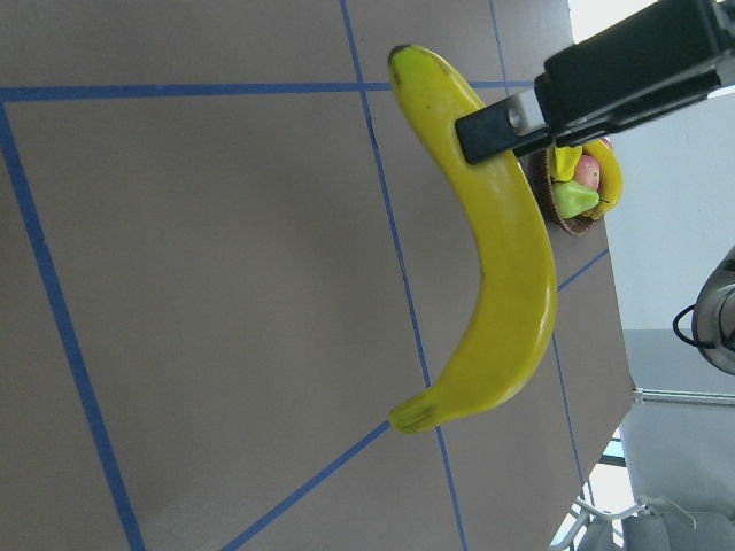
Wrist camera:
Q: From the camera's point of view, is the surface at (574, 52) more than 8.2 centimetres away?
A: Yep.
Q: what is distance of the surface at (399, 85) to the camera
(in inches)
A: Estimated at 10.0 inches.
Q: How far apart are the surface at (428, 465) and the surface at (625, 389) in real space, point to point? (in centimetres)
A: 84.1 centimetres or so.
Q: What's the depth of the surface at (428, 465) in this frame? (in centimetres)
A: It's roughly 69.4 centimetres from the lens.
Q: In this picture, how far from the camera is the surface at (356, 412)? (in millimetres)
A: 599 millimetres.
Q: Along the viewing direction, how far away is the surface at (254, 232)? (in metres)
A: About 0.511 metres from the camera.
